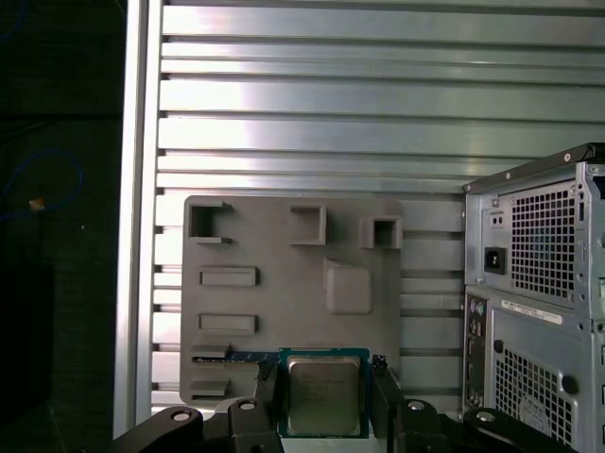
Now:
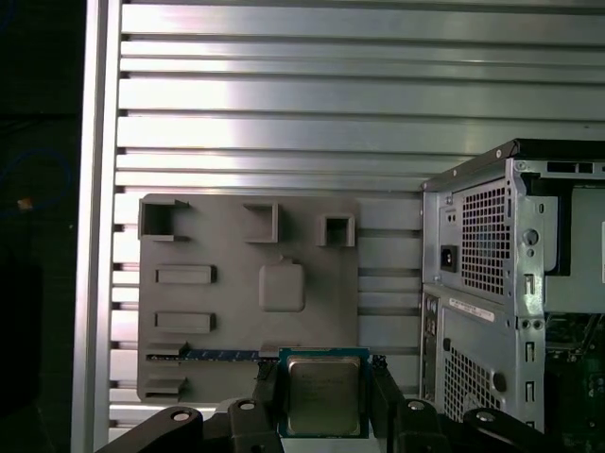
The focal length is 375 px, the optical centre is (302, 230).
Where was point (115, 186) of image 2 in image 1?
[156, 187]
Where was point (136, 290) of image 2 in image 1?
[178, 292]
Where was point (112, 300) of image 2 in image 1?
[153, 302]
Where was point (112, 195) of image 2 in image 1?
[154, 197]
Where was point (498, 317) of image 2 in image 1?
[567, 320]
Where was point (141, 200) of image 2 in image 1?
[187, 202]
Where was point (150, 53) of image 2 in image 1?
[191, 54]
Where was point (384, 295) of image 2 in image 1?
[426, 297]
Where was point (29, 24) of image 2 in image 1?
[42, 24]
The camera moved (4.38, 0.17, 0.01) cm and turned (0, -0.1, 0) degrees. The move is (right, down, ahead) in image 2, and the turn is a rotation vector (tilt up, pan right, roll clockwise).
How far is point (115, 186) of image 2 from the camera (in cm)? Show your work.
Match in image 1: (156, 187)
Lens distortion: small
Corrected for the turn = (156, 187) rotated by (0, 0.1, 0) degrees = (157, 187)
Parallax in x = 157 − 115 = 42 px
Pixels from centre = 157 − 302 = -145 px
Depth = (focal length × move right − pixels from centre × move ahead) ÷ parallax = (375 × 4.38 − (-145) × 0.01) ÷ 42 = (1642.5 − (-1.45)) ÷ 42 = 1643.95 ÷ 42 = 39.1 cm
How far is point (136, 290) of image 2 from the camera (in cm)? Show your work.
Match in image 1: (178, 292)
Lens distortion: small
Corrected for the turn = (178, 292) rotated by (0, 0.1, 0) degrees = (179, 292)
Parallax in x = 179 − 136 = 43 px
Pixels from centre = 179 − 302 = -123 px
Depth = (focal length × move right − pixels from centre × move ahead) ÷ parallax = (375 × 4.38 − (-123) × 0.01) ÷ 43 = (1642.5 − (-1.23)) ÷ 43 = 1643.73 ÷ 43 = 38.2 cm
